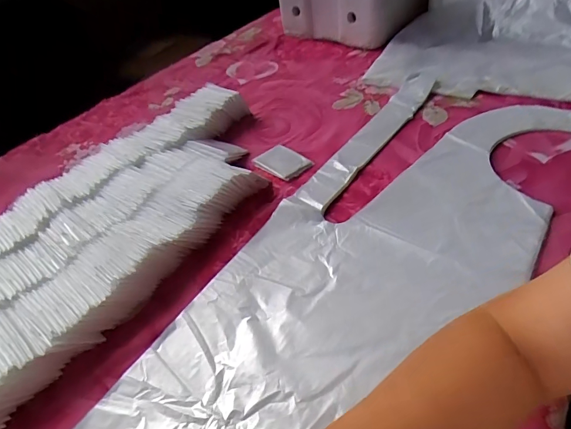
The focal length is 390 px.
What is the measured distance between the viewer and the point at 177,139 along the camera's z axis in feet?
2.125

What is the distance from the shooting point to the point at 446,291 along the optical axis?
0.428m

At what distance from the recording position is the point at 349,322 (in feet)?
1.369

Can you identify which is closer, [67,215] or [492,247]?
[492,247]

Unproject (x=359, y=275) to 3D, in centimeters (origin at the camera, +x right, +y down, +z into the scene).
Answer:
(8.7, 7.1, 45.9)

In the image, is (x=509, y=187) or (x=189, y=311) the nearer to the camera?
(x=189, y=311)

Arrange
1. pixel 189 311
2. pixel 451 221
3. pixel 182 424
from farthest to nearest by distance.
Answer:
pixel 451 221 > pixel 189 311 > pixel 182 424

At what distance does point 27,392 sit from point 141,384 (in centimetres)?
11.1

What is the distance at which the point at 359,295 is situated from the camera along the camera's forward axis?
1.442ft

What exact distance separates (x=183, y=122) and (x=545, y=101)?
2.013 ft

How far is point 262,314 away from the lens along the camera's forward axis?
1.432 ft

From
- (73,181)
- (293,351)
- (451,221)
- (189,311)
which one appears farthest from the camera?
(73,181)

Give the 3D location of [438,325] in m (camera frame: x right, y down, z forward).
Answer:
(0.158, 0.114, 0.404)

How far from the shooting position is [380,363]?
0.385m

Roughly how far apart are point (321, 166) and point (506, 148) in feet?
0.937

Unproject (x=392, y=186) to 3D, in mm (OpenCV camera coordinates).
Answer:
(153, -40, 564)

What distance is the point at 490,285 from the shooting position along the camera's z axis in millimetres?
423

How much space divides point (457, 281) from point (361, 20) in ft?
2.410

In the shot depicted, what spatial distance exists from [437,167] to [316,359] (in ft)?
1.147

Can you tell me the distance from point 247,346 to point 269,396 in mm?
57

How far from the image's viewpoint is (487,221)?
19.56 inches

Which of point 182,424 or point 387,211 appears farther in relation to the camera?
point 387,211

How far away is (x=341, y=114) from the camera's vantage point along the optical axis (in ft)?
2.391
